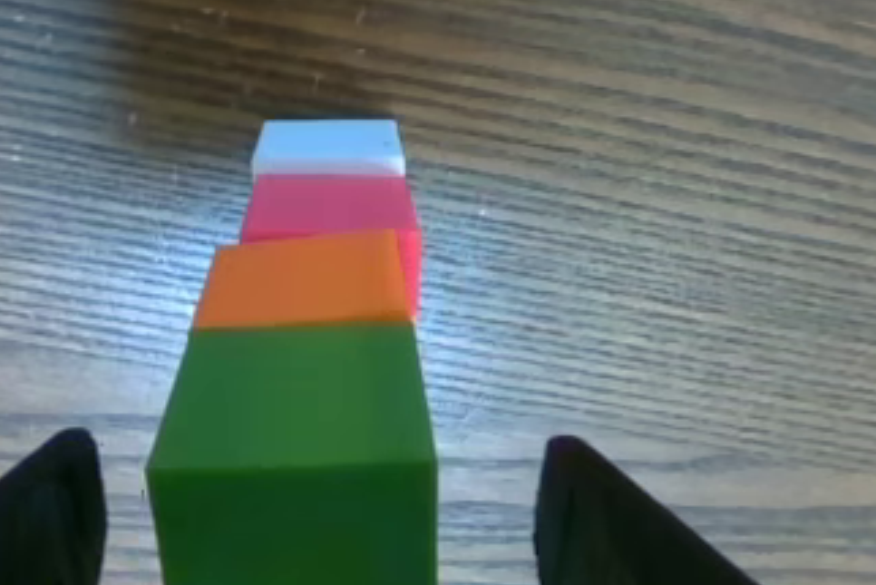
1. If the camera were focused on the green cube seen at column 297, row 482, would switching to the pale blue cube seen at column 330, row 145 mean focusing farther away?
yes
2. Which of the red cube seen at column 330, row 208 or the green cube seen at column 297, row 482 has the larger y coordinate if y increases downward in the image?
the green cube
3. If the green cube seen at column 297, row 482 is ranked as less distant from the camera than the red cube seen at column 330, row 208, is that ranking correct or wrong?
correct
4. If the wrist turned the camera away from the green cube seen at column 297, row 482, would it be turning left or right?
right
